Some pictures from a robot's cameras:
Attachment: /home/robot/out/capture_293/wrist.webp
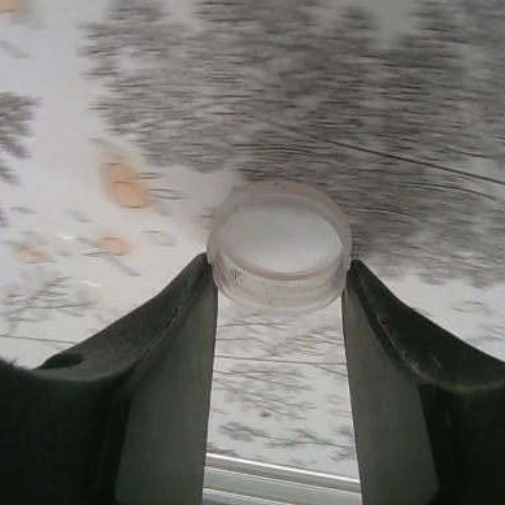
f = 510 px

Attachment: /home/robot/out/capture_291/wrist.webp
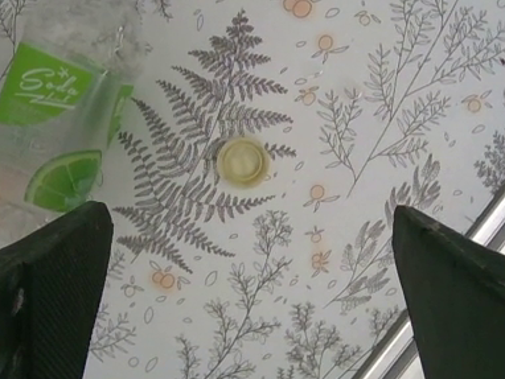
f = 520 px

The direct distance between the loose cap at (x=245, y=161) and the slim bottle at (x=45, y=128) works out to 4.6 inches.
